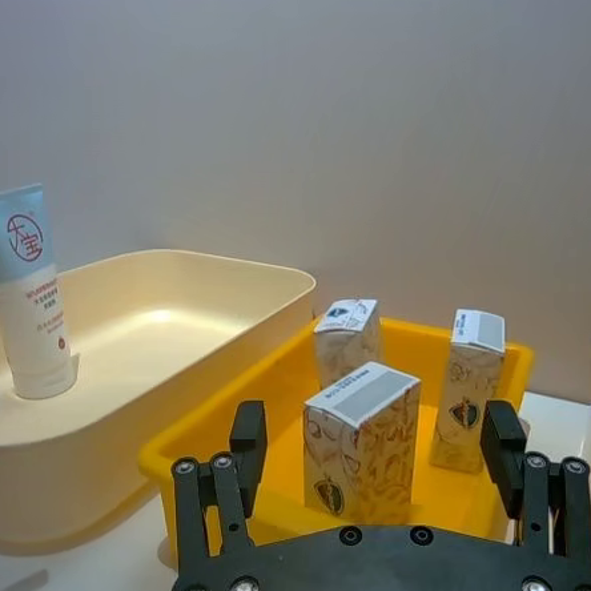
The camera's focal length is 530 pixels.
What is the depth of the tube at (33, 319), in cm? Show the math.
Real size ≈ 17.4 cm
Endpoints: (5, 192), (51, 395)
Size in pixels = √((51 - 5)² + (395 - 192)²) = 208 px
Distance = focal length · real size / size in pixels = 530 · 17.4 / 208 = 44.3 cm
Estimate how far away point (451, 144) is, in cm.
44.4
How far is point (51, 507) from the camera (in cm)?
29.0
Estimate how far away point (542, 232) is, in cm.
43.6
